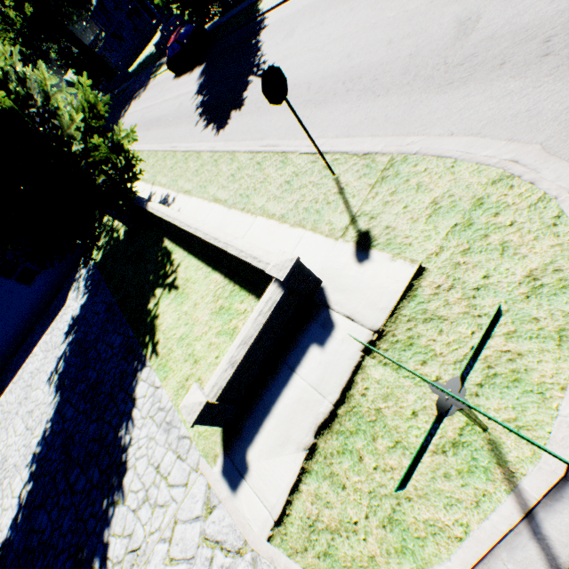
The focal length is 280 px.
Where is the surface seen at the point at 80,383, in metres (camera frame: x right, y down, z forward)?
(-6.37, 3.09, 8.88)

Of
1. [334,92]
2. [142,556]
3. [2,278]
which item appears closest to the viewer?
[142,556]

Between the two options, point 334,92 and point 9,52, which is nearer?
point 334,92

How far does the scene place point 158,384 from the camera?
656 cm

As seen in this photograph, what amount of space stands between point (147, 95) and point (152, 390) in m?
29.3

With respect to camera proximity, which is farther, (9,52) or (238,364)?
(9,52)

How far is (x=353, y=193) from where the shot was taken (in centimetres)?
545

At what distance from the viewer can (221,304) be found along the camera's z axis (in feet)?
21.3

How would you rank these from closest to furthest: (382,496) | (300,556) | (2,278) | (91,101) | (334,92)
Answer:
(382,496) < (300,556) < (334,92) < (91,101) < (2,278)

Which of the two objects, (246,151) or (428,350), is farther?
(246,151)

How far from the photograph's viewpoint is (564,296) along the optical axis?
9.86 feet

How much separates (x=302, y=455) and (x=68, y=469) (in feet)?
23.1

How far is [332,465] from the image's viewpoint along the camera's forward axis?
360 cm

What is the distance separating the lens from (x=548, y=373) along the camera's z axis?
283cm

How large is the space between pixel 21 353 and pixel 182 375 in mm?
13190

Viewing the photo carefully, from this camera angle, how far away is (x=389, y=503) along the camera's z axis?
10.2 feet

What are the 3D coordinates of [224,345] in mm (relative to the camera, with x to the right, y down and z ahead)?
(-1235, 1253, 5855)

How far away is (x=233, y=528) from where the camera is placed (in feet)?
13.3

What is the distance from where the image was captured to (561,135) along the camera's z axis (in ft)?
12.5

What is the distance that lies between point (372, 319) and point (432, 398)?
1.25 meters

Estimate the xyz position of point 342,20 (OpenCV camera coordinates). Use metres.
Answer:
(1.88, -8.55, 9.20)

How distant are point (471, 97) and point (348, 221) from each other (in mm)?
2973

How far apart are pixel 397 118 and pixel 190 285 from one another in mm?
6172
